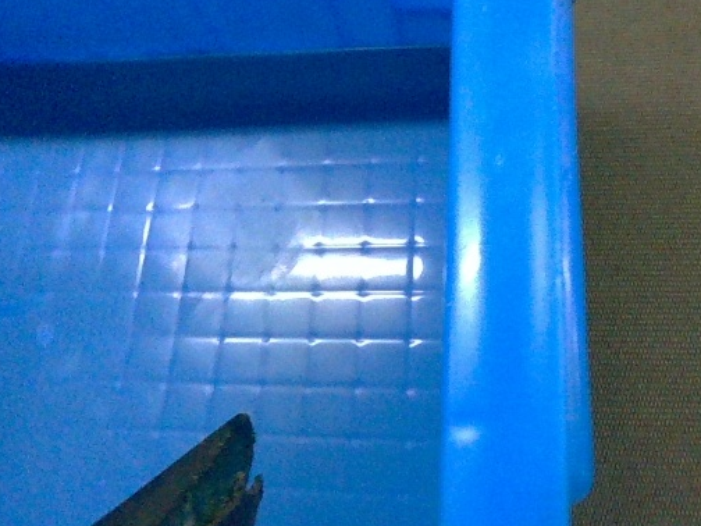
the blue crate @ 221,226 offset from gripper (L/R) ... 11 centimeters to the left.
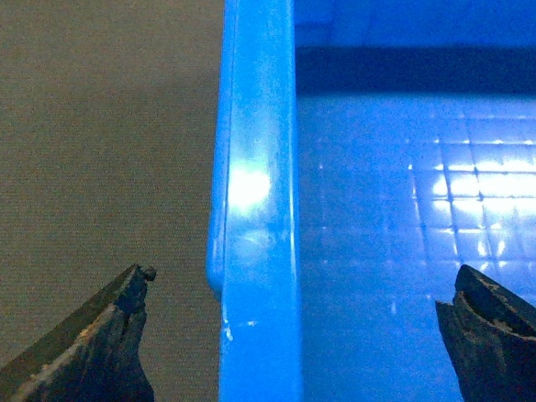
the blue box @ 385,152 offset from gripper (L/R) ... 7 centimeters to the right.
